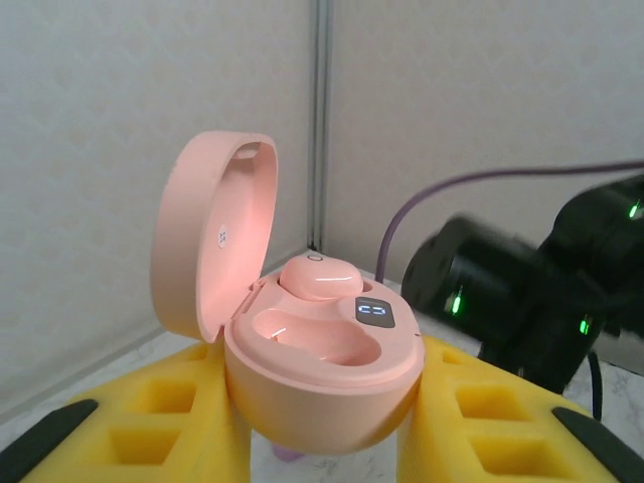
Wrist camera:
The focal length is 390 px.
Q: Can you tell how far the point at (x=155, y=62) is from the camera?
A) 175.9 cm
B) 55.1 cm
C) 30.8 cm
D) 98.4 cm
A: B
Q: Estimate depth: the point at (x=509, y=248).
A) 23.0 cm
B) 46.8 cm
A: A
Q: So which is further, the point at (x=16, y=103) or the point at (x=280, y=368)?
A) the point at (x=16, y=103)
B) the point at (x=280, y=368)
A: A
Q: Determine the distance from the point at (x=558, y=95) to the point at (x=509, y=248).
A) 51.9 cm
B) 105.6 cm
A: A
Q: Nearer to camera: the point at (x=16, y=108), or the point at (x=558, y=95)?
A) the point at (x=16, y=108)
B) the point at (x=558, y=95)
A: A
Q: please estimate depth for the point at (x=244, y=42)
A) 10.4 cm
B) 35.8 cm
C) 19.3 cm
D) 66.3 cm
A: D
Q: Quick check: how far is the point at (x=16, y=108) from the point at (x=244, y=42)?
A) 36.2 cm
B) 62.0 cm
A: A
